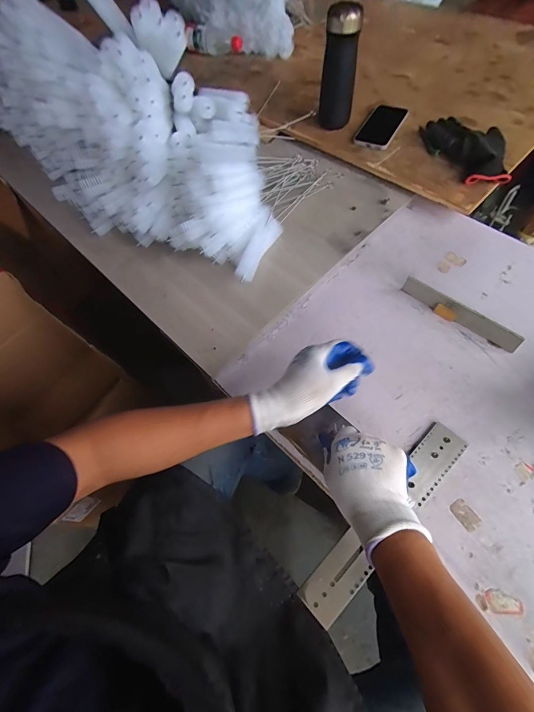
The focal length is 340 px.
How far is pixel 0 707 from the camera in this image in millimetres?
167

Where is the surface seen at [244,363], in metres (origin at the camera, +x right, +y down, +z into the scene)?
(-0.038, 0.013, 0.569)

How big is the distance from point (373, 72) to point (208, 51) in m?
0.548

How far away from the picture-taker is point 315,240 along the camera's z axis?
0.652 m

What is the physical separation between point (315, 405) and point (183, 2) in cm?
159.5

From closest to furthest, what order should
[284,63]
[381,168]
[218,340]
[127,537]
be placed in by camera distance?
[127,537] < [218,340] < [381,168] < [284,63]

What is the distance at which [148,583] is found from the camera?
44.7 centimetres

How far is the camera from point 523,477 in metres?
0.451

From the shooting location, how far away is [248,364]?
56.9cm

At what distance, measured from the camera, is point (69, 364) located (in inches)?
52.35

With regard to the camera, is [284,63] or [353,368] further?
[284,63]

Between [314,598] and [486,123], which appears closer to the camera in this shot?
[314,598]

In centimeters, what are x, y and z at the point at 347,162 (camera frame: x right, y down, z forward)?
(18.5, -44.6, 77.3)

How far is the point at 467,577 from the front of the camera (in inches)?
16.01

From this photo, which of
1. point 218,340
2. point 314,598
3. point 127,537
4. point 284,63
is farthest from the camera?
point 284,63

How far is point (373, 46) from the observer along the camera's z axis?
40.78 inches

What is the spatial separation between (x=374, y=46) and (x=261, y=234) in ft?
2.975

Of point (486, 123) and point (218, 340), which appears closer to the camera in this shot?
point (218, 340)

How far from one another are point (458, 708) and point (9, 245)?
5.720 ft

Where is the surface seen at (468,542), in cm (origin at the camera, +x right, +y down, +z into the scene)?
(25.5, 23.5, 42.3)

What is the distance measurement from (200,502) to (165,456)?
0.171 m

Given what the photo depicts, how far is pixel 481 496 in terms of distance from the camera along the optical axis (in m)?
0.446

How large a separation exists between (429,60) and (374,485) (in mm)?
1183
